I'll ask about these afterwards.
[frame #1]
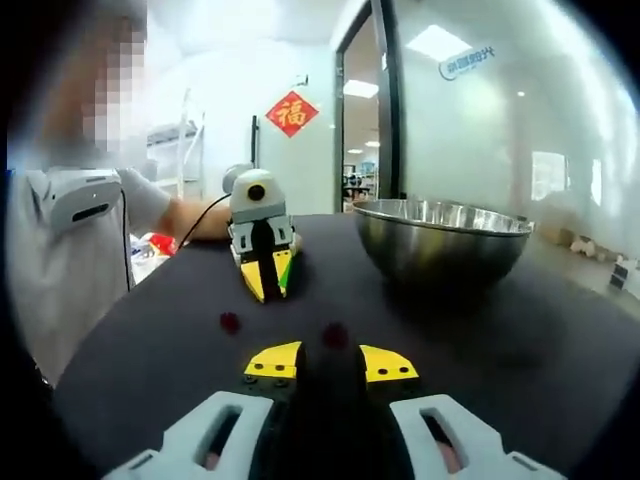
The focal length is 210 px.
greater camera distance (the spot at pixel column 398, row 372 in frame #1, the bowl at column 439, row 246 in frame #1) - the bowl at column 439, row 246 in frame #1
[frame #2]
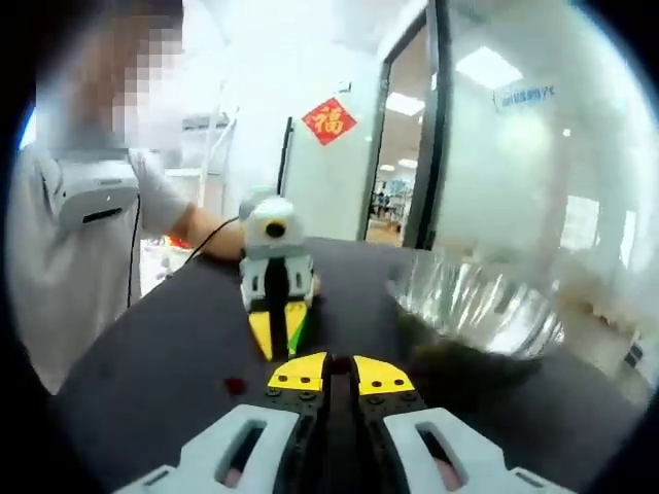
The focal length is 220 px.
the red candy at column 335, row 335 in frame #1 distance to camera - 15 cm
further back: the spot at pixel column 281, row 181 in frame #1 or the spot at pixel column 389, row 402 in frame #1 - the spot at pixel column 281, row 181 in frame #1
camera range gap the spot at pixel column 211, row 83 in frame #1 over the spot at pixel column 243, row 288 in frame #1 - 117 cm
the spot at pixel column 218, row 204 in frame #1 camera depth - 38 cm
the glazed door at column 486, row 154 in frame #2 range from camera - 51 cm
